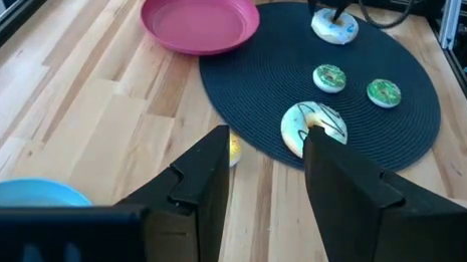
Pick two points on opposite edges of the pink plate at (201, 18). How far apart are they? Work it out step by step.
Actual size ≈ 19.5 cm
Edges: (142, 19), (258, 19)
Size in the image = 258 - 142 = 116 px
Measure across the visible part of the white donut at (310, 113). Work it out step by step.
Actual size ≈ 7.9 cm
Edges: (282, 135), (340, 117)
Size in the image = √((340 - 282)² + (135 - 117)²) = 61 px
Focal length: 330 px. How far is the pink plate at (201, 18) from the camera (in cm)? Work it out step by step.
Depth = focal length · actual size / size in the image = 330 · 19.5 / 116 = 55.5 cm
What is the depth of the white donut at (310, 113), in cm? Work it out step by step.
Depth = focal length · actual size / size in the image = 330 · 7.9 / 61 = 42.7 cm
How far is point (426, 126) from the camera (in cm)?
47.0
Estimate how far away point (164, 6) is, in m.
0.582
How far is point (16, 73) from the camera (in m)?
0.437
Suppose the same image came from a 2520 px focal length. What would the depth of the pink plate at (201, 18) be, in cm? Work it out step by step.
Depth = focal length · actual size / size in the image = 2520 · 19.5 / 116 = 423.6 cm
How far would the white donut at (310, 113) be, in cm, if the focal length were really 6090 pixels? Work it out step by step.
Depth = focal length · actual size / size in the image = 6090 · 7.9 / 61 = 788.7 cm
